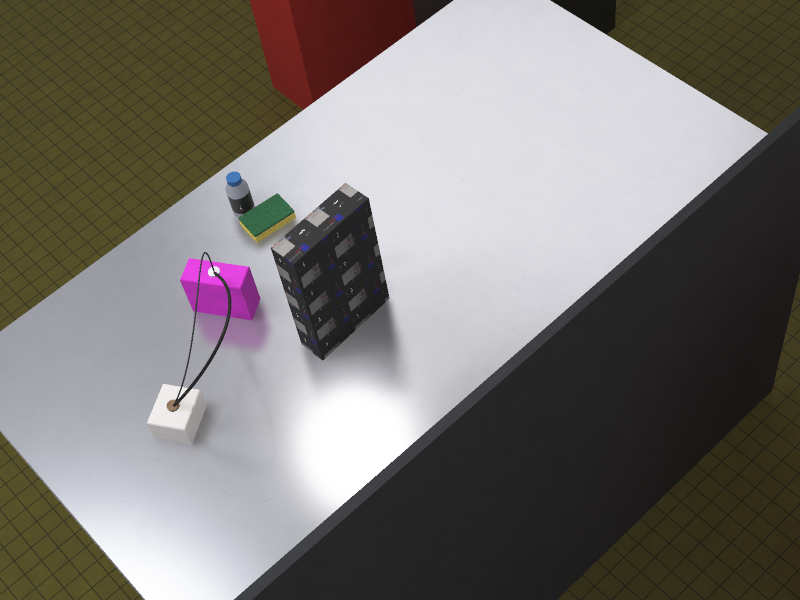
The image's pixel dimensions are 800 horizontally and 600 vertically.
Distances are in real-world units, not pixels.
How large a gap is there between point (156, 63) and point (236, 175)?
5.920 ft

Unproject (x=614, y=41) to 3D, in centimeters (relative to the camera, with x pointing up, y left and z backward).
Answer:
(57.1, -47.4, -284.6)

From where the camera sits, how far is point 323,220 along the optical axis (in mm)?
2245

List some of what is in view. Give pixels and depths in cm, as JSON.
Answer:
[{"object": "sponge", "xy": [267, 217], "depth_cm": 263.5}]

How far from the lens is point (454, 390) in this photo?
2.38m

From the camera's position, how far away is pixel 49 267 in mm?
3810

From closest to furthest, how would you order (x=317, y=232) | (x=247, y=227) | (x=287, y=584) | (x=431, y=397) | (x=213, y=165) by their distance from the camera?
(x=287, y=584) → (x=317, y=232) → (x=431, y=397) → (x=247, y=227) → (x=213, y=165)

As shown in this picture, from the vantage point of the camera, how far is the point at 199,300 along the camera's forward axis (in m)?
2.51

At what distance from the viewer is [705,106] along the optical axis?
2707 mm

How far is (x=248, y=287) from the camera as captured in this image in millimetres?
2472

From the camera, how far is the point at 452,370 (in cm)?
240.3

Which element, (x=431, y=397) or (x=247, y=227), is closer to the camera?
(x=431, y=397)

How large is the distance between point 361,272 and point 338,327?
0.395ft

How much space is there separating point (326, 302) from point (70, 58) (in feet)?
7.71

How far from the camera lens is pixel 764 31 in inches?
158.74

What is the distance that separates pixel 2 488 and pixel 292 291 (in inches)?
58.27

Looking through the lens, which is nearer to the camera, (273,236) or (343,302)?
(343,302)

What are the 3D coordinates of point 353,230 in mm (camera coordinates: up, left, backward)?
(123, 82, -2282)
